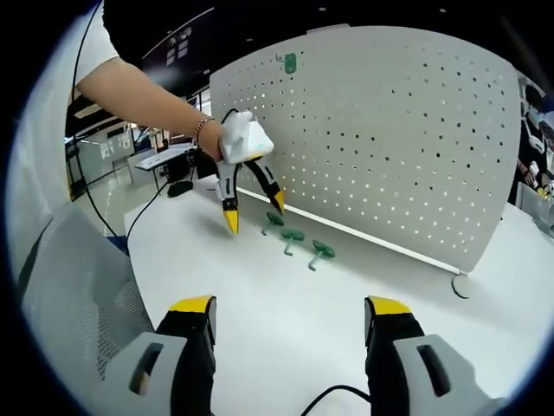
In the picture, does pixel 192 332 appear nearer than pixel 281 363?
Yes

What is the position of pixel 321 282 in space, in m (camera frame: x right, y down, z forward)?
(0.048, 0.098, 0.241)

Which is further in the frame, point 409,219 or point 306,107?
point 306,107

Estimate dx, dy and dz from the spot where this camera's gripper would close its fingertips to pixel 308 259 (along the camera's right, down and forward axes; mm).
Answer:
(22, 18, 156)

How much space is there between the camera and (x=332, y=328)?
0.584 feet

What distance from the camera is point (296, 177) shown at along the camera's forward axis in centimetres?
37.1

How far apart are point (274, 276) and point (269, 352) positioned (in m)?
0.115

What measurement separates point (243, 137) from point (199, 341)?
0.251 meters

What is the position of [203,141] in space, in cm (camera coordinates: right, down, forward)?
(-15.1, -12.9, 28.9)

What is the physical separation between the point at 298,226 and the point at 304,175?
0.102 m

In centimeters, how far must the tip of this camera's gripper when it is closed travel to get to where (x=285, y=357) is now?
10.1

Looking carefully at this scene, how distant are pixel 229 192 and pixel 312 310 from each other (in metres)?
0.226

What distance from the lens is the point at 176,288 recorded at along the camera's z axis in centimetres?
22.6

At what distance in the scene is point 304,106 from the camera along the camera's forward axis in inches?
11.31

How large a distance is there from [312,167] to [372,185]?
0.389ft

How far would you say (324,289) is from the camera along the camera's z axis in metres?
0.231

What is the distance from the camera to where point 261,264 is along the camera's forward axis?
0.276 meters

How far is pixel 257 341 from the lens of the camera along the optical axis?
0.167 m

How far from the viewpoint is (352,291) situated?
222 millimetres

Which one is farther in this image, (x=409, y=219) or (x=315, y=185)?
(x=315, y=185)

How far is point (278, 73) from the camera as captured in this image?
28.3cm

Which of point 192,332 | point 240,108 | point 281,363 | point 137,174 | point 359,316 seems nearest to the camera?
point 192,332

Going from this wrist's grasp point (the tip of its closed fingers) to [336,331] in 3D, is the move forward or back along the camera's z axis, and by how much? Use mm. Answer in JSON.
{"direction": "forward", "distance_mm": 46}

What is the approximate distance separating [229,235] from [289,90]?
302 millimetres

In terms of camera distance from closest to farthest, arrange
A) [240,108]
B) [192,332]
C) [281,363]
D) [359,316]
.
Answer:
[192,332] → [281,363] → [359,316] → [240,108]

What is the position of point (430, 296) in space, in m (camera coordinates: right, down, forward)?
(0.211, 0.124, 0.187)

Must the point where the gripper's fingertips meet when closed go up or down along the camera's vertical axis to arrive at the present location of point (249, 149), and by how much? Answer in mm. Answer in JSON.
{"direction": "up", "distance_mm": 148}
